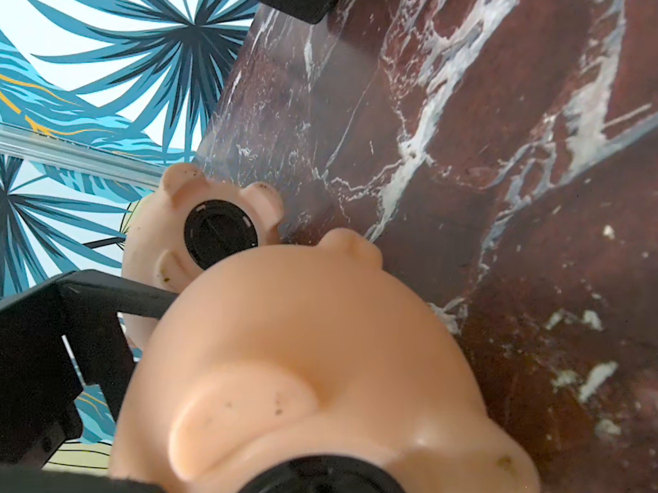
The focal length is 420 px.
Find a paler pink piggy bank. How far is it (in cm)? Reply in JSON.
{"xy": [300, 358], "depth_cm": 9.0}
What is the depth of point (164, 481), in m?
0.088
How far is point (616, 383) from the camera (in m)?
0.103
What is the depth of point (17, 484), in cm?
7.9
